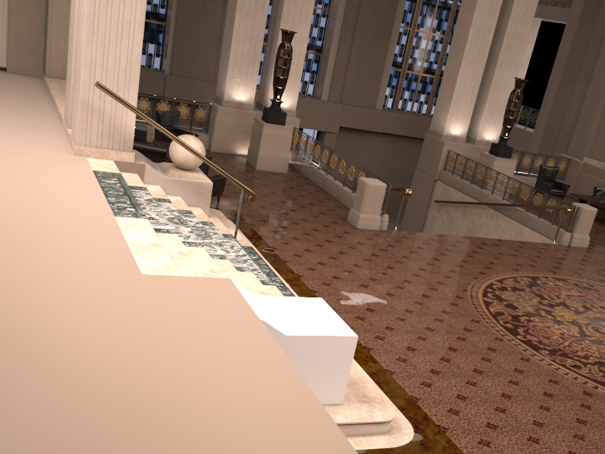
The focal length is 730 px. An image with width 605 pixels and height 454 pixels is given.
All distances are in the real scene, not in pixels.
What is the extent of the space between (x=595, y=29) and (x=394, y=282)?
14.3 m

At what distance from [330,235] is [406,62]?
1558 cm

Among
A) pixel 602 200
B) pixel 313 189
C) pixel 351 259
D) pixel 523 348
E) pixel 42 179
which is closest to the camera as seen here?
pixel 42 179

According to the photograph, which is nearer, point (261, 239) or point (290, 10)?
point (261, 239)

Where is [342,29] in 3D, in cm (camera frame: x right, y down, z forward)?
(129, -618, 2440)

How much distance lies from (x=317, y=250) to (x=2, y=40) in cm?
807

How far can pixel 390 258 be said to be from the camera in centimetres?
1143

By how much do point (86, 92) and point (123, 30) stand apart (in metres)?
0.88

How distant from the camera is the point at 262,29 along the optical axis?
54.5ft

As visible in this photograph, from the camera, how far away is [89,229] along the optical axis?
6.98 metres

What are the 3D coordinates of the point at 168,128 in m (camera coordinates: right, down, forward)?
(-2.70, -1.95, 15.42)

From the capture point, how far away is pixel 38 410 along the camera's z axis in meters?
3.92

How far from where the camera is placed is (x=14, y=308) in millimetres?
5071

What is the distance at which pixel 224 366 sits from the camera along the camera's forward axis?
4.82 meters

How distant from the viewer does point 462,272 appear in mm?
11441

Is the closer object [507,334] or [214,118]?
[507,334]

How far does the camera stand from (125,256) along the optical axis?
647 centimetres

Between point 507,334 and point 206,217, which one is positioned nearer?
point 507,334

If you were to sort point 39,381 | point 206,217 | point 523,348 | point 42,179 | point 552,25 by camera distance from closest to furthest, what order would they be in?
1. point 39,381
2. point 42,179
3. point 523,348
4. point 206,217
5. point 552,25

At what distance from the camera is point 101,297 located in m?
5.52

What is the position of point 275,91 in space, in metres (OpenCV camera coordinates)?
(-0.56, -2.76, 15.74)

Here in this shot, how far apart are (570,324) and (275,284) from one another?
4.30 m

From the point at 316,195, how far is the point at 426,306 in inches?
214
